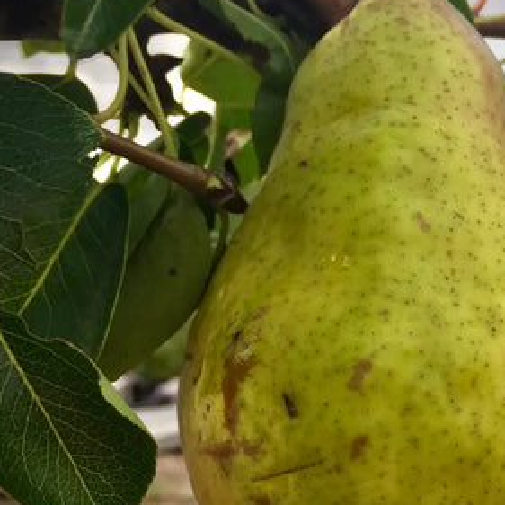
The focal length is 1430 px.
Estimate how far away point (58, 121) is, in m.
0.229
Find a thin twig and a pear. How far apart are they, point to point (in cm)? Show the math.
Thin twig: pixel (178, 173), depth: about 24.9 cm
Pear: pixel (407, 344), depth: about 22.7 cm
Difference across the image: about 4.9 cm
Depth difference = 24.9 - 22.7 = 2.2 cm
Distance = sqrt(difference across the image^2 + depth difference^2) = sqrt(4.9^2 + 2.2^2) = 5.4 cm
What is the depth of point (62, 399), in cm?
22.1
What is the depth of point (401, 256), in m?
0.236
